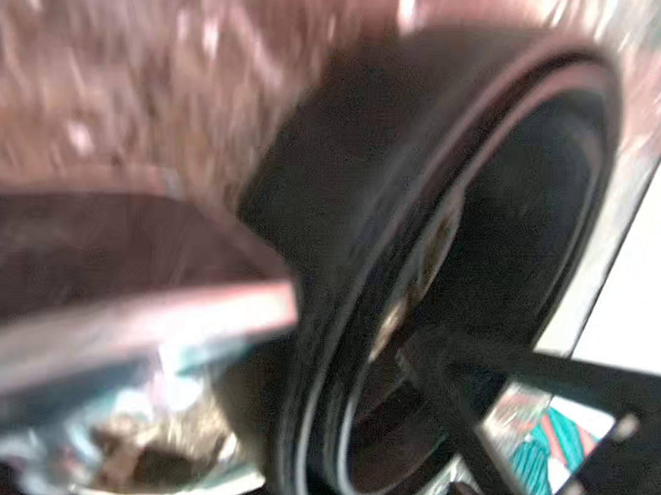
Are the camera and the spot at pixel (88, 123) separated by more than 5 cm? -> Yes.
Tell me how far into the scene the spot at pixel (201, 98) sits, measured from the camera. Round it. -> 8 cm.
How far is the spot at pixel (38, 136) from me, looking through this camera? Round it. -> 6 cm.
Work out how far the spot at pixel (329, 237) is from the camera's viewpoint. Round it. -> 8 cm.
From this vantage point, how far off is the spot at pixel (303, 37)? Round it. -> 9 cm.
What's the camera's distance to the spot at pixel (228, 181)? Round it. -> 9 cm.
What's the depth of the spot at pixel (275, 146) in this frame? Round it. -> 9 cm.
